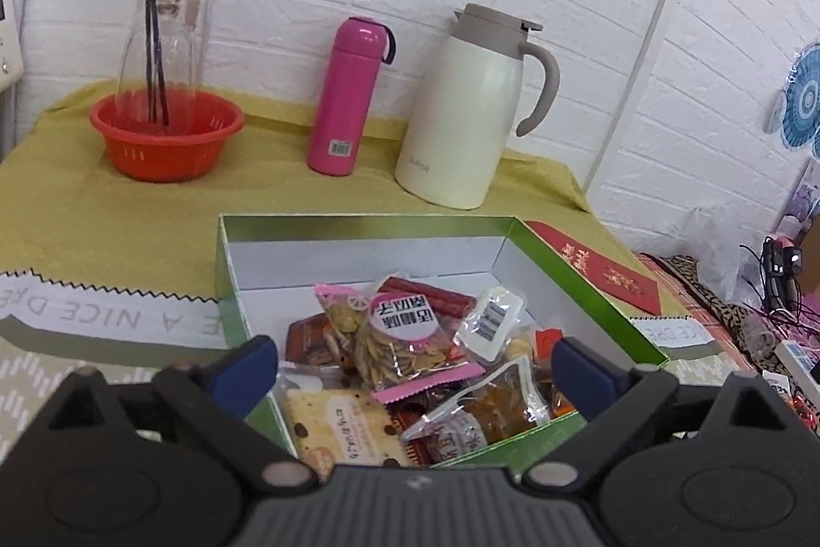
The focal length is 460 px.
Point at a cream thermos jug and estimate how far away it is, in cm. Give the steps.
Pixel: (463, 112)
Endpoints: (422, 82), (526, 134)
Size in the image = sqrt((526 - 422)**2 + (134 - 82)**2) = 116 px
Actual size ~ 14.9 cm
Depth = focal length * actual size / size in the image = 460 * 14.9 / 116 = 59.1 cm
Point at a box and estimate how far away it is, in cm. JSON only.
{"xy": [273, 258], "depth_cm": 33.2}
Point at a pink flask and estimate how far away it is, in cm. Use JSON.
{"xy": [362, 41], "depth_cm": 50.1}
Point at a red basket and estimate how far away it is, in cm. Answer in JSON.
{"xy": [145, 156], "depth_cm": 39.4}
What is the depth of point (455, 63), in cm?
53.1
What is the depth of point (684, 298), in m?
0.758
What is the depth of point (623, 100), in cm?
73.1
